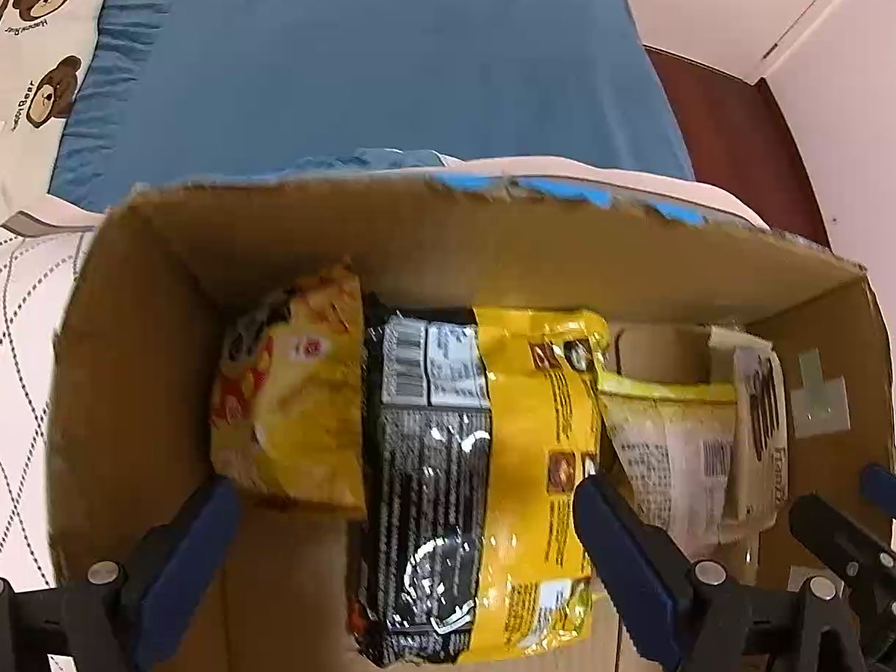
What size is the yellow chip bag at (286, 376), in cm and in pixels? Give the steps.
Physical span ~ 6.4 cm
Endpoints: (285, 500), (287, 289)
Span in pixels = sqrt((287 - 285)**2 + (500 - 289)**2) = 211 px
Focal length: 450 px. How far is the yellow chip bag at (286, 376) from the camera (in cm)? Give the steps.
Depth = focal length * physical span / span in pixels = 450 * 6.4 / 211 = 13.6 cm
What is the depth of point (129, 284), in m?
0.10
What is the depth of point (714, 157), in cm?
108.2
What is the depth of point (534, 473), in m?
0.15
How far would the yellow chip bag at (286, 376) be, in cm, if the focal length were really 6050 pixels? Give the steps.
Depth = focal length * physical span / span in pixels = 6050 * 6.4 / 211 = 183.5 cm
